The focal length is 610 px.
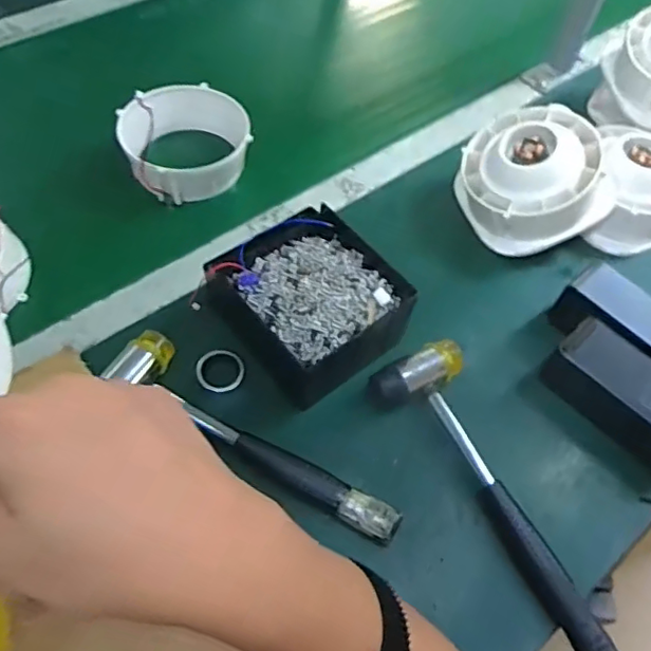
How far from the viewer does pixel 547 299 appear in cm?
58.8

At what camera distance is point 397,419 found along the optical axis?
49.6cm

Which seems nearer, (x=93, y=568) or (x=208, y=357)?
(x=93, y=568)

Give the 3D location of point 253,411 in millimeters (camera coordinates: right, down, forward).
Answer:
(-58, 69, 493)

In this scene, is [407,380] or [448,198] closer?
[407,380]

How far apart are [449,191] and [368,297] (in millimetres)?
219

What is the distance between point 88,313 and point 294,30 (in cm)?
65.7

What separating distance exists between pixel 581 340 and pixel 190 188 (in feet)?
1.307

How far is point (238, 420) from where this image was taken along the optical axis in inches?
19.21

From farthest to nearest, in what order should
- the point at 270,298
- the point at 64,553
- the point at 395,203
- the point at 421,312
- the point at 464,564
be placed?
1. the point at 395,203
2. the point at 421,312
3. the point at 270,298
4. the point at 464,564
5. the point at 64,553

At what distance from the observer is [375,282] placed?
0.513 meters

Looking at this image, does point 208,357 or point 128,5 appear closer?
point 208,357

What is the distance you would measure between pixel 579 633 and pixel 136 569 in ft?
1.116

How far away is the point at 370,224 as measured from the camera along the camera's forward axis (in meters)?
0.611

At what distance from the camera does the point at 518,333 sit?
56.4cm

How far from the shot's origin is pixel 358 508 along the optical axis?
1.468 ft

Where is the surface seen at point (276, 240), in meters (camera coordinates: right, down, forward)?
(-0.042, -0.072, 0.517)

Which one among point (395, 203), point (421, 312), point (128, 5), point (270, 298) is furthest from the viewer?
point (128, 5)

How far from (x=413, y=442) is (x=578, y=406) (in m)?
0.145

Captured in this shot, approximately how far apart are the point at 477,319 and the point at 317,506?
9.33 inches

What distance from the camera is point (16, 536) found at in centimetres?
20.6

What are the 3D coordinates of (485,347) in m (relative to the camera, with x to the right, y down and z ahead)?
(0.145, 0.020, 0.554)

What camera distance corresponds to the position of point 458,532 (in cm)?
45.6
